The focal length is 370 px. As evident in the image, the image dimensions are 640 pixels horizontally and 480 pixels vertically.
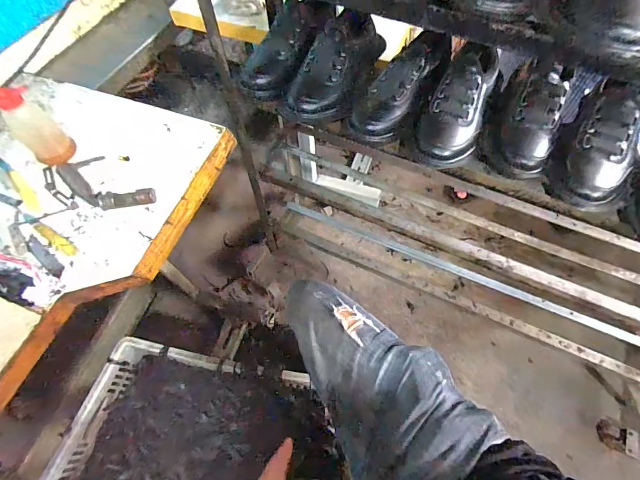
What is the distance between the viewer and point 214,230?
1.411 m

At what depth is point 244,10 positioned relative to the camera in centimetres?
87.2

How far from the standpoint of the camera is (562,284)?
0.738 meters

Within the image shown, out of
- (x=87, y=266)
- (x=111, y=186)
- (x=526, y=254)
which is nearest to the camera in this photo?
(x=87, y=266)

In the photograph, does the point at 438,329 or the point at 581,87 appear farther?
the point at 438,329

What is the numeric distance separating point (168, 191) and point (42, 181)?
0.676 feet

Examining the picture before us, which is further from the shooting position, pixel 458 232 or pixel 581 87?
pixel 458 232

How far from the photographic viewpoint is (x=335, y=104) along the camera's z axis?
657 mm

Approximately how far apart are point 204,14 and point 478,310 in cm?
89.0

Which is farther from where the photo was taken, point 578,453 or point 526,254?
point 526,254

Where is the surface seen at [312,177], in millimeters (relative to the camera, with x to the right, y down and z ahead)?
(-26, -244, 1451)

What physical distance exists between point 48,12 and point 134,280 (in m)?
0.824

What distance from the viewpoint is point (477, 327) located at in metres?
1.194

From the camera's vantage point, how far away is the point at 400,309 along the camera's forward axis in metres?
1.227

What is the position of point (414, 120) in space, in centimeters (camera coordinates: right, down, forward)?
(15.5, -19.6, 60.3)

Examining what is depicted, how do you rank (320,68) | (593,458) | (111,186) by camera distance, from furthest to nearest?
1. (593,458)
2. (320,68)
3. (111,186)

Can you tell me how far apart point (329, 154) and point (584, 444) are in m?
1.275

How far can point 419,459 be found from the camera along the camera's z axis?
47.7cm

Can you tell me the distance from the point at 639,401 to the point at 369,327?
0.805 m

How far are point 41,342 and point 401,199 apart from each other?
1.229 m

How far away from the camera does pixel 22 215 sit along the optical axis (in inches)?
22.71

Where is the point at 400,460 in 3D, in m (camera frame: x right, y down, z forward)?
(0.107, 0.291, 0.486)

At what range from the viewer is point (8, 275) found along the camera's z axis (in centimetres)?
48.4
